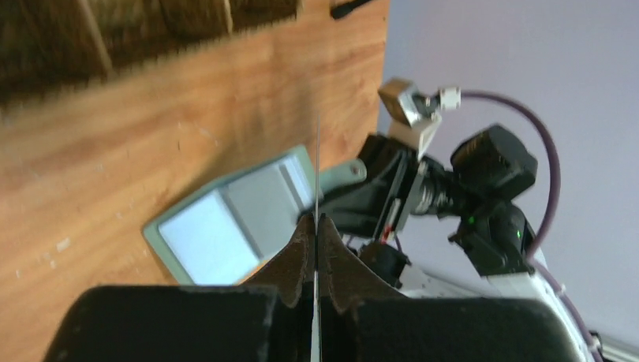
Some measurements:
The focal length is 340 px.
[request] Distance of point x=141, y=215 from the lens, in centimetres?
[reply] About 27 centimetres.
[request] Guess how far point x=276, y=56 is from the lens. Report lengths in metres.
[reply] About 0.36 metres.
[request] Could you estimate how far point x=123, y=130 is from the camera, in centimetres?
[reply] About 24 centimetres.
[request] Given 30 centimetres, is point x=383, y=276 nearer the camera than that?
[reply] No.
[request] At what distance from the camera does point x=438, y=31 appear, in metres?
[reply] About 0.61 metres.
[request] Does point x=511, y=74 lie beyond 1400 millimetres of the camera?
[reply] No.
